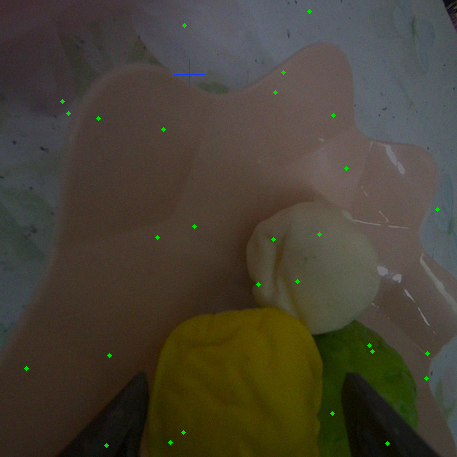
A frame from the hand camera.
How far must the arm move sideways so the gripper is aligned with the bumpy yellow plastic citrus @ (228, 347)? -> 0.5 cm to the left
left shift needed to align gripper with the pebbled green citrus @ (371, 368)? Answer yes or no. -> no
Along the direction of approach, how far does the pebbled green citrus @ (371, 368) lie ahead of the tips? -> 1.9 cm
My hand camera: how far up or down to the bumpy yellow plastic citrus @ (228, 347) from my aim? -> 2.1 cm up
